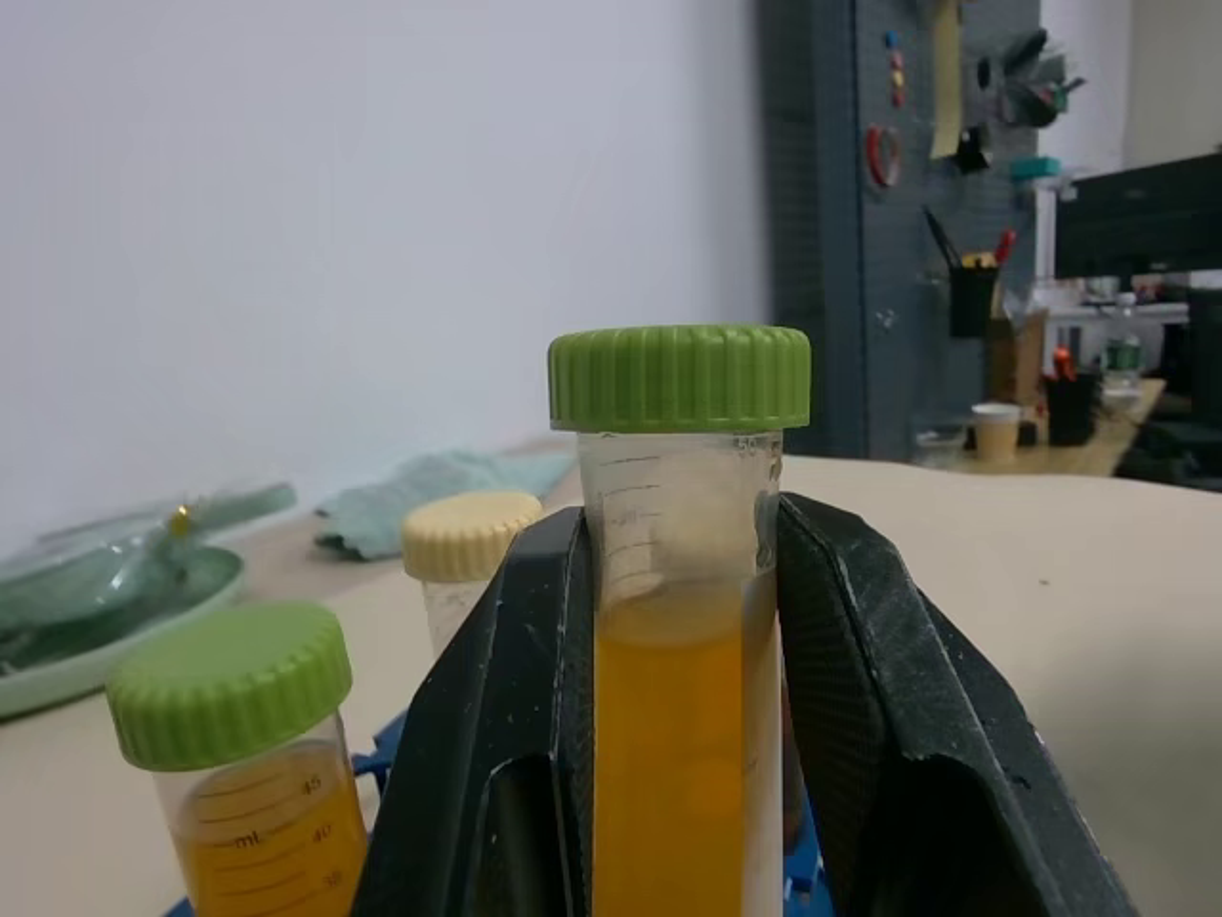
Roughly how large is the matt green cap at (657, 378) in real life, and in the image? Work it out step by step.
Actual size: about 3.0 cm
Endpoints: (550, 381), (810, 376)
Apparent size = sqrt((810 - 550)^2 + (381 - 376)^2) = 260 px
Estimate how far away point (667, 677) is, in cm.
9.3
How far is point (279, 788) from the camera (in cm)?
11.7
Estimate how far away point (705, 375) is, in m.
0.078
